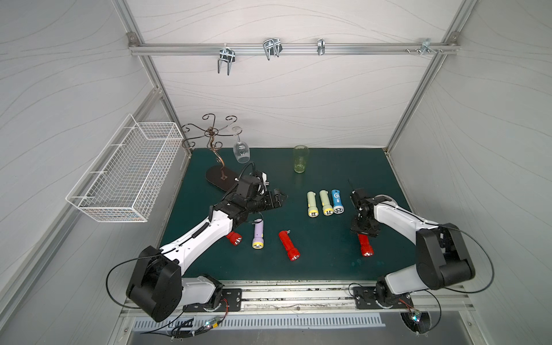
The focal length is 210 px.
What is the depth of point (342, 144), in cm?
125.4
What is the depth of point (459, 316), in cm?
73.0
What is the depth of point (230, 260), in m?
0.878
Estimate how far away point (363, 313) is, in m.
0.731
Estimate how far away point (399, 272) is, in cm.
60.3
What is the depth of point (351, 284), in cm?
75.2
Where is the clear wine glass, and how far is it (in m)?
(241, 149), 0.915 m
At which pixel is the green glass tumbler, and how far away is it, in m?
(301, 154), 1.080 m
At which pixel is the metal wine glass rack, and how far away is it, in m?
(211, 132), 0.859 m
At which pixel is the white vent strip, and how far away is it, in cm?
(304, 321), 71.4 cm
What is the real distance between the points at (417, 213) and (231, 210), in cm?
92.8
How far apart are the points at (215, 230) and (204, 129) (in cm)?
50.1
